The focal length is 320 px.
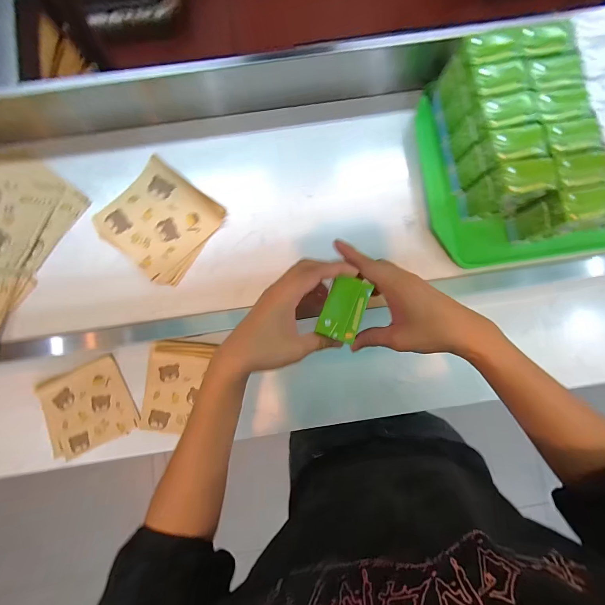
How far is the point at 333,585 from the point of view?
0.229m

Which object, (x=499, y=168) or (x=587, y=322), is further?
(x=587, y=322)

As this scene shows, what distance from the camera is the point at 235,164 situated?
1.595 ft

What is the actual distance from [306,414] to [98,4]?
1688 mm

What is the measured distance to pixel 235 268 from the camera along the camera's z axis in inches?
19.08

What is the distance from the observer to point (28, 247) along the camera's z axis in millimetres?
475

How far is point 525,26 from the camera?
0.400 meters

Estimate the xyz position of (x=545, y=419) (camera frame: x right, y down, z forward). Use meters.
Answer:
(0.225, 0.108, 0.293)

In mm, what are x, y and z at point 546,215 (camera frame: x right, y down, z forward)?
(311, -111, 404)

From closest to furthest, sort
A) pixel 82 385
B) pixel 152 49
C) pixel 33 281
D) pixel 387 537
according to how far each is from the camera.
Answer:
1. pixel 387 537
2. pixel 33 281
3. pixel 82 385
4. pixel 152 49

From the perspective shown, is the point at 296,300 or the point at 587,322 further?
the point at 587,322

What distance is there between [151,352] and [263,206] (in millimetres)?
337

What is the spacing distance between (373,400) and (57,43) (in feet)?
3.345

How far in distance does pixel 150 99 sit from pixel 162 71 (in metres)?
0.071

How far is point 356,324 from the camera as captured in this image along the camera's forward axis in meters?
0.315

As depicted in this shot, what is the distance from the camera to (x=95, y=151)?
1.769 feet

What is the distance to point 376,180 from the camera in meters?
0.501

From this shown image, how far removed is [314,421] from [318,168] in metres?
0.441

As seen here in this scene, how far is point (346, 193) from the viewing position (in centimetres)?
50.3

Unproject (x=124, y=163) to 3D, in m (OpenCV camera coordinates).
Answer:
(-0.303, -0.236, 0.536)

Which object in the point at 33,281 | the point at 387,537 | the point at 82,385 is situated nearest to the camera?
the point at 387,537

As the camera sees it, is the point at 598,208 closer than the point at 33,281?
Yes

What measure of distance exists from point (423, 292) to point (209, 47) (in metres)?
1.599
